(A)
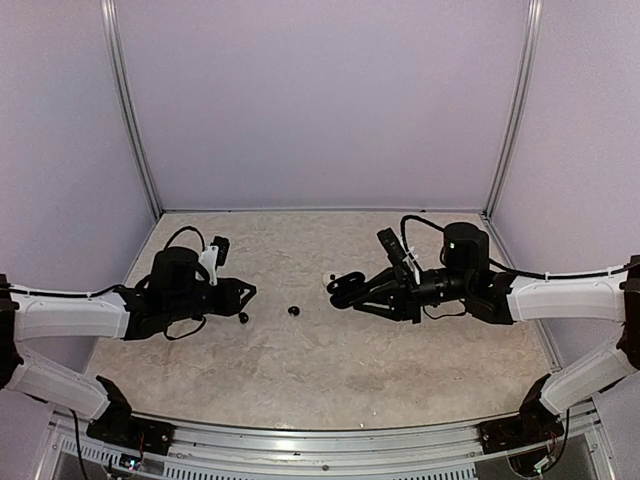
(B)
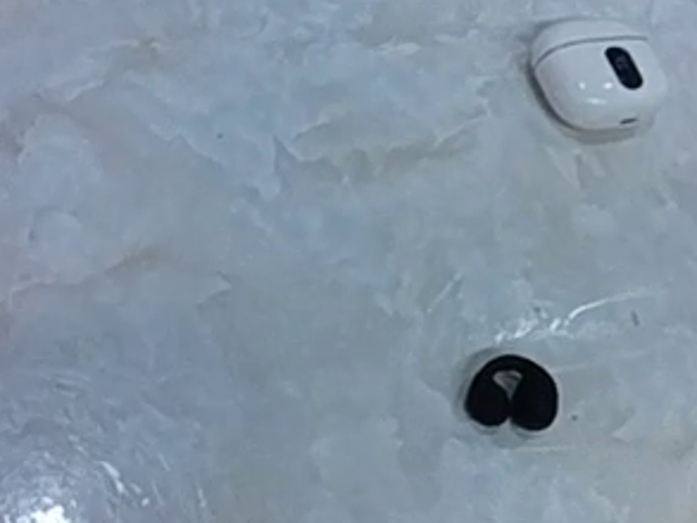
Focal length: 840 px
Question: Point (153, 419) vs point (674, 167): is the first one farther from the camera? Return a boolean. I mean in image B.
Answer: False

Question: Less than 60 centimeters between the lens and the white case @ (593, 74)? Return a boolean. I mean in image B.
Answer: True

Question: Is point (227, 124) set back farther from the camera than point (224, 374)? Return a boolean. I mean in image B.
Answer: True

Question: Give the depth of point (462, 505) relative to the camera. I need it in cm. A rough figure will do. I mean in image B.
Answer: 23 centimeters.

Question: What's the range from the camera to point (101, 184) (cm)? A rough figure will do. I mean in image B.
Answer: 24 centimeters.

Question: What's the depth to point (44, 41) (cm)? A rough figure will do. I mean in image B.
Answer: 26 centimeters.

